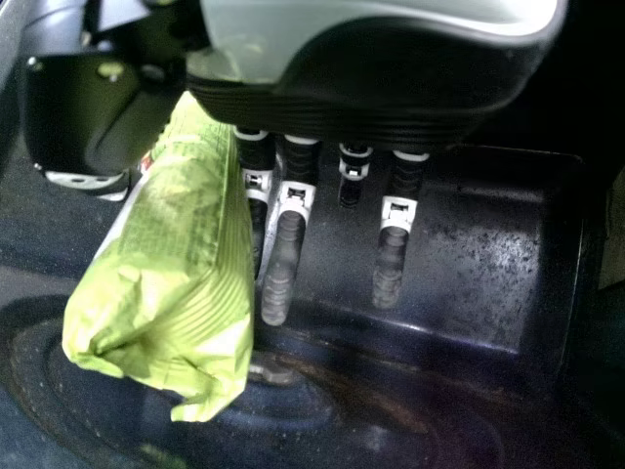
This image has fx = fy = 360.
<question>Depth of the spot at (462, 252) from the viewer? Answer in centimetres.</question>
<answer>29.4 cm</answer>
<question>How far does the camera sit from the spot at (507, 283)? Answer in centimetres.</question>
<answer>27.3 cm</answer>
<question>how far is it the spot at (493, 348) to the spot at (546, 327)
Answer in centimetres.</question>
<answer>4.8 cm</answer>
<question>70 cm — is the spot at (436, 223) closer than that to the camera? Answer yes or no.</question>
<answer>yes</answer>
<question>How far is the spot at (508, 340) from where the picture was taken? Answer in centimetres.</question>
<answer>26.0 cm</answer>
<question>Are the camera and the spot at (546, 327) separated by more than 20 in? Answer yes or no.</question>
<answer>no</answer>
